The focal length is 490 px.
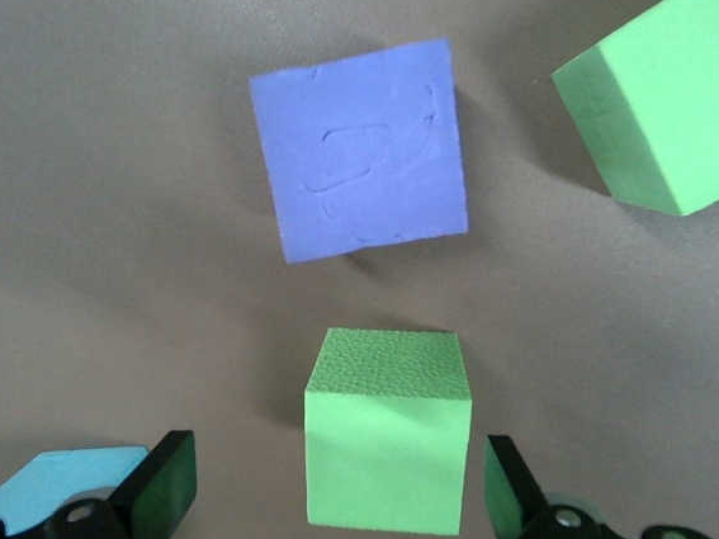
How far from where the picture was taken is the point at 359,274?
8.86 inches

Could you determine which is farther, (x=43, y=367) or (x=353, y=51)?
(x=43, y=367)

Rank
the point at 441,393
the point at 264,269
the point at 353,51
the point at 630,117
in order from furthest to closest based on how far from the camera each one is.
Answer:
the point at 264,269 → the point at 353,51 → the point at 441,393 → the point at 630,117

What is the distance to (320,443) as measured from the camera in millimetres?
181

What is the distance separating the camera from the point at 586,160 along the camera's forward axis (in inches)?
7.97

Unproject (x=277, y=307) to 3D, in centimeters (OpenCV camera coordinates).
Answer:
(-3.9, 1.8, 23.3)

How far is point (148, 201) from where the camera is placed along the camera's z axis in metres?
0.23

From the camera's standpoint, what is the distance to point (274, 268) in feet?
0.75

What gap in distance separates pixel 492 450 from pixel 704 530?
0.19 metres

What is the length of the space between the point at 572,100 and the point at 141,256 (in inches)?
7.82

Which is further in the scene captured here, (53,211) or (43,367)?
(43,367)

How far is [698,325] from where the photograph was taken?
21.6 cm

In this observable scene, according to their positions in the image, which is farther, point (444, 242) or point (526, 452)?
point (526, 452)

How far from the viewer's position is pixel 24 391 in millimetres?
259

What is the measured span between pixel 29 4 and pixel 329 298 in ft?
0.58

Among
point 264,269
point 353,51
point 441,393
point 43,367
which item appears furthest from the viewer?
point 43,367

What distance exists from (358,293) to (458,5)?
0.415 ft

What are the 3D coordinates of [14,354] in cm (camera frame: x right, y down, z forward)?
(-17.6, 4.3, 25.3)

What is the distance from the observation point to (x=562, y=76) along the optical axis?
0.596 feet

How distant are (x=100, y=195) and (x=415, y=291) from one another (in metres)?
0.15

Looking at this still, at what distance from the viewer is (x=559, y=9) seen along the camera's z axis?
18.8 centimetres

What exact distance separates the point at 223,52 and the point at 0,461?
0.25m

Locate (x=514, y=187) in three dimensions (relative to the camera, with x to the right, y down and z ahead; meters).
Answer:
(0.066, -0.035, 0.208)
